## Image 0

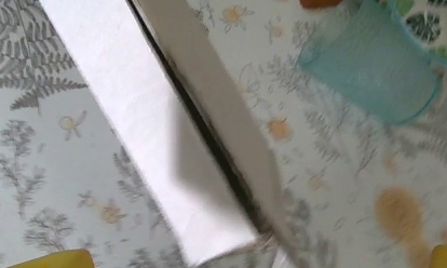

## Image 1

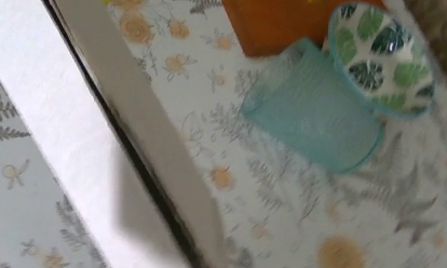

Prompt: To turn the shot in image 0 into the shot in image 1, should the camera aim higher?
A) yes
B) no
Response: A)

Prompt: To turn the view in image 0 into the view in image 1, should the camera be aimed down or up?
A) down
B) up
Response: B)

